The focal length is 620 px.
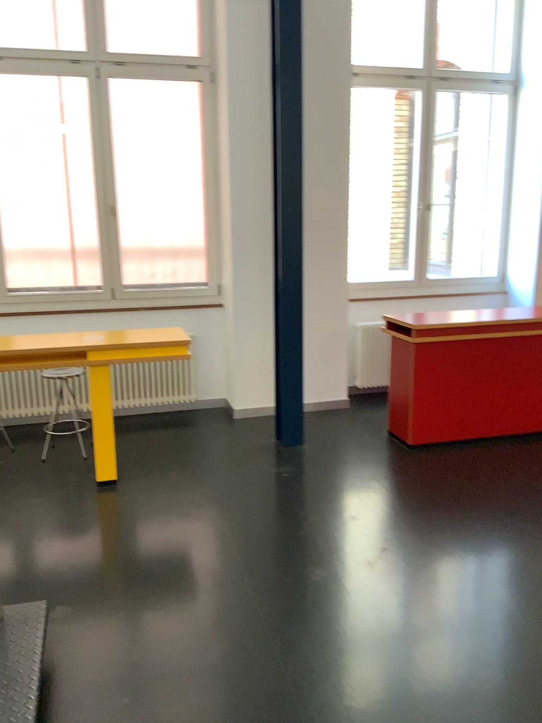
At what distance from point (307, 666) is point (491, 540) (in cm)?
131

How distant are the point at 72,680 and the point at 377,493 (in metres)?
2.02

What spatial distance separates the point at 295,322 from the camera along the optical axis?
4.30 metres

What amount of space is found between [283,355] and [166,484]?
1212 mm

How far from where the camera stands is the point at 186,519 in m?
3.36

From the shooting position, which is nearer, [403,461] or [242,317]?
[403,461]

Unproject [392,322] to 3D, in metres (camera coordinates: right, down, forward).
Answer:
(0.89, -0.28, 4.61)

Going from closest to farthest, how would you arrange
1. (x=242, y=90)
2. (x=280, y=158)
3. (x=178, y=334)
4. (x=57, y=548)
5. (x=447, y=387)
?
(x=57, y=548) → (x=178, y=334) → (x=280, y=158) → (x=447, y=387) → (x=242, y=90)

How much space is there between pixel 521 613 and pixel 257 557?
3.83 feet

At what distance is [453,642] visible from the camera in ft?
7.82

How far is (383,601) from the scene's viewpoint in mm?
2643

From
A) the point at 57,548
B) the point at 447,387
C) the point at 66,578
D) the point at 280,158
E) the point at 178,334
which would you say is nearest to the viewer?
the point at 66,578

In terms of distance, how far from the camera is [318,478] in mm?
3891

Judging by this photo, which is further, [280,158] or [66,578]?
[280,158]

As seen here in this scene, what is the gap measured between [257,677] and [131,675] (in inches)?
17.6

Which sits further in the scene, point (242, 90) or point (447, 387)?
point (242, 90)

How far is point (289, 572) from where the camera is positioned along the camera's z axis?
286cm

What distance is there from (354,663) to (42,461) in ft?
8.72

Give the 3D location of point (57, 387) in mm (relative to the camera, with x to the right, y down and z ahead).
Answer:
(-1460, 178, 4267)

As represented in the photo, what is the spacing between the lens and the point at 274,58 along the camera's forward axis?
4.14 m

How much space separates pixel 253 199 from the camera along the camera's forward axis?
4.83 metres

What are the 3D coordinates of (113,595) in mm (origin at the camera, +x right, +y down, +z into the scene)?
(-678, 1007, 2692)

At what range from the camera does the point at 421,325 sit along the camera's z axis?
4.53m
